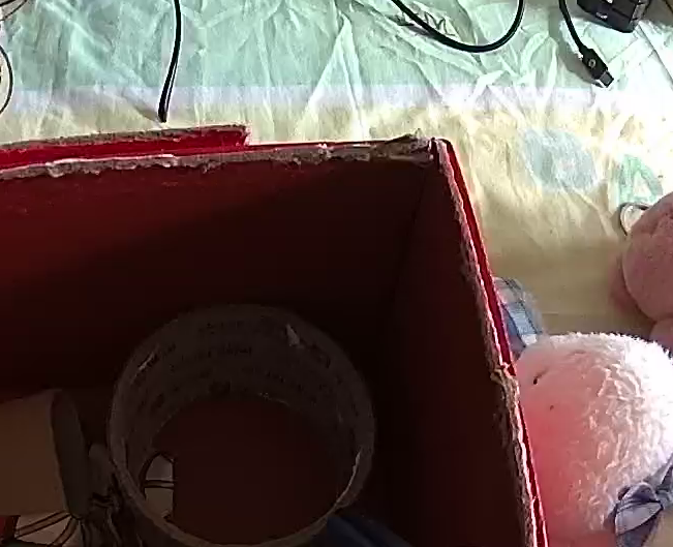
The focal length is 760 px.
- depth of pixel (x=286, y=108) (centimetres): 38
- camera depth of pixel (x=623, y=225) (centimetres): 36
- pixel (x=528, y=266) → pixel (x=623, y=225) length (centimetres): 6
- measured depth of pixel (x=91, y=61) (centimetres): 39
- depth to pixel (x=377, y=279) (centimetres): 25
- distance from camera to pixel (x=528, y=266) (centimetres): 34
- camera-to-pixel (x=24, y=484) distance (centimetres): 23
- pixel (x=24, y=484) distance from pixel (x=377, y=279) (centimetres): 13
